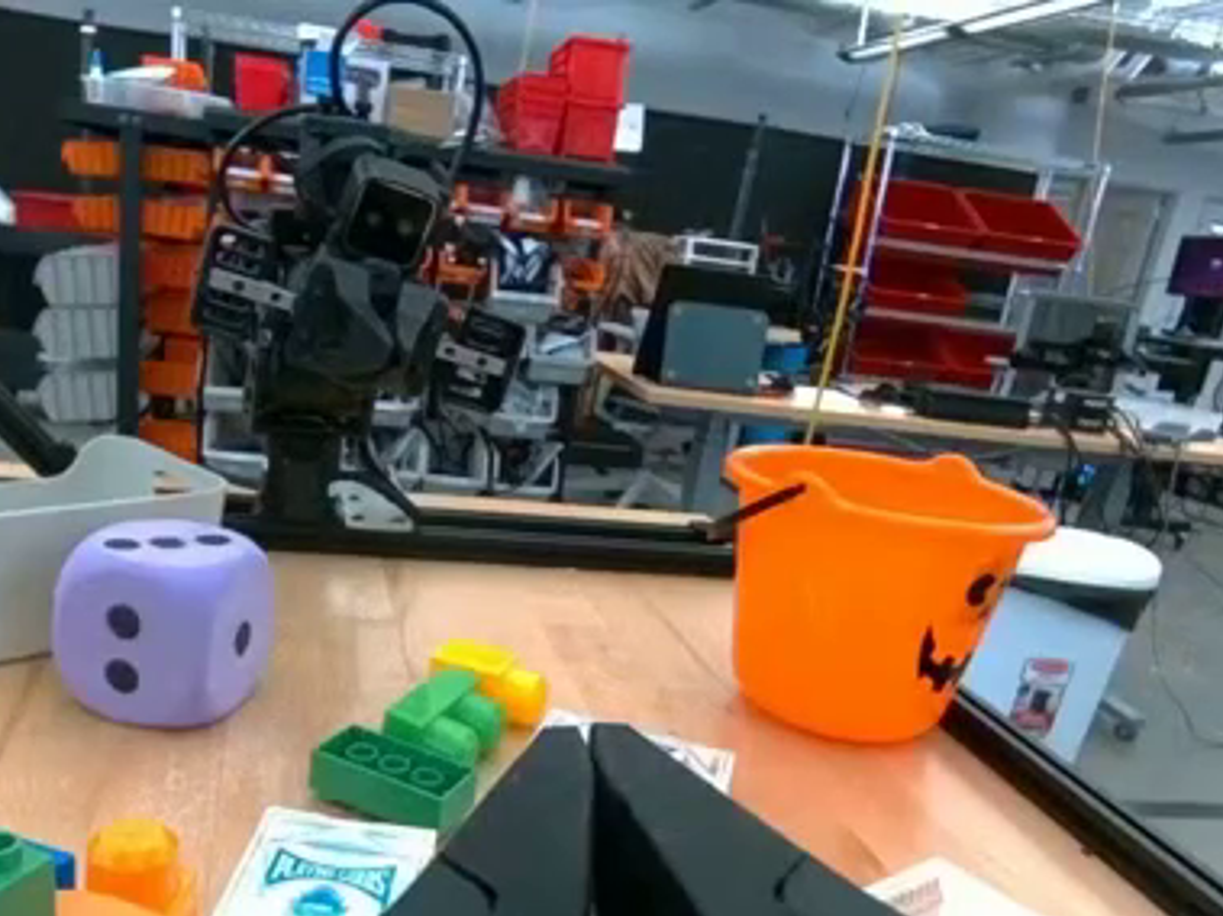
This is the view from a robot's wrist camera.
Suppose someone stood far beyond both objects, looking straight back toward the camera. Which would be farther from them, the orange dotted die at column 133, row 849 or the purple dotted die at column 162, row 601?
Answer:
the orange dotted die
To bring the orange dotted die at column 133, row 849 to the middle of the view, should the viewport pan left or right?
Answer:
left
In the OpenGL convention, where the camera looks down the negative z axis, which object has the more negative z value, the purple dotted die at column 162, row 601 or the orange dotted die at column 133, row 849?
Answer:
the purple dotted die
